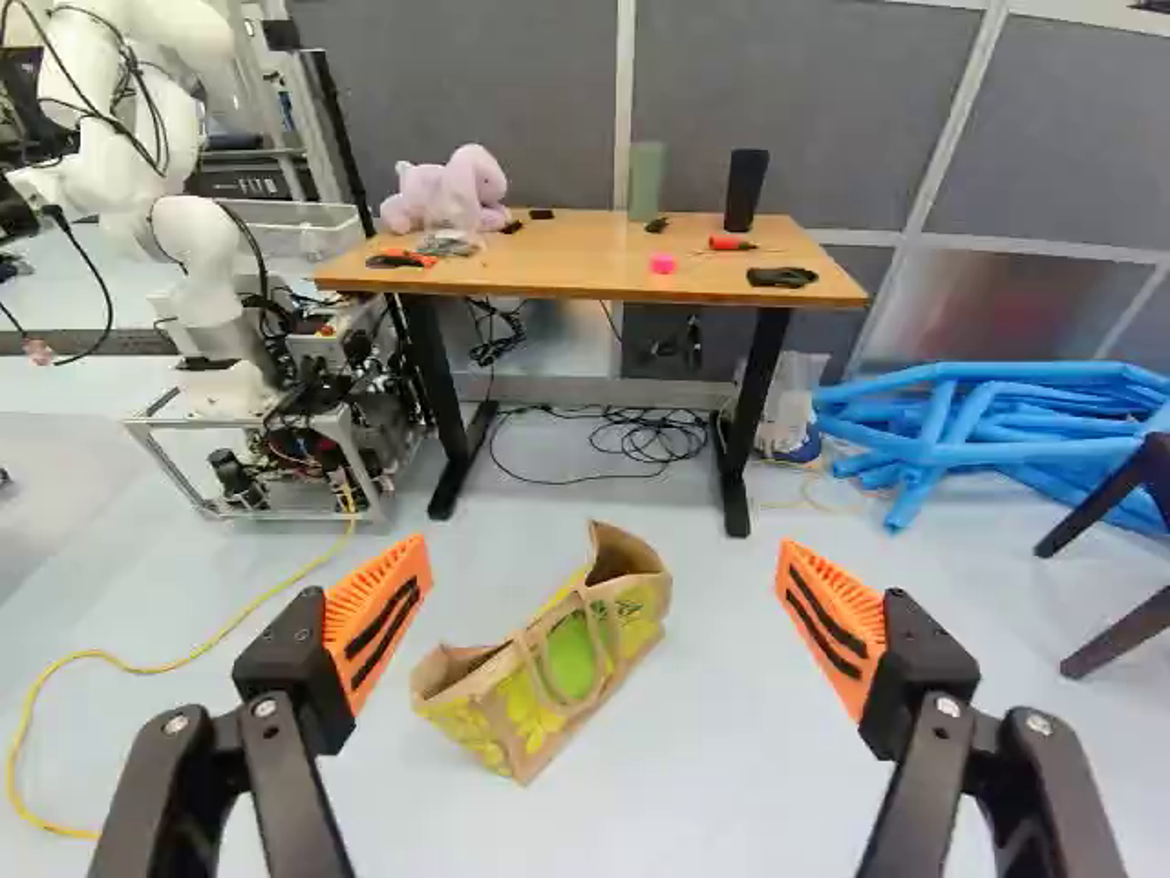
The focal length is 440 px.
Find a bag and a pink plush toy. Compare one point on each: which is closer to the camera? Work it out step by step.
Bag: pixel (509, 699), depth: about 74.4 cm
Pink plush toy: pixel (457, 196), depth: about 97.6 cm
Depths: 74.4 < 97.6
Closer to the camera: bag
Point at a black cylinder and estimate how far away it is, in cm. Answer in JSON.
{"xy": [750, 163], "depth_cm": 101.1}
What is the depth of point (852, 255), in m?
1.365
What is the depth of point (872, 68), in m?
1.093
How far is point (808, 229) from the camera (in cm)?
133.1
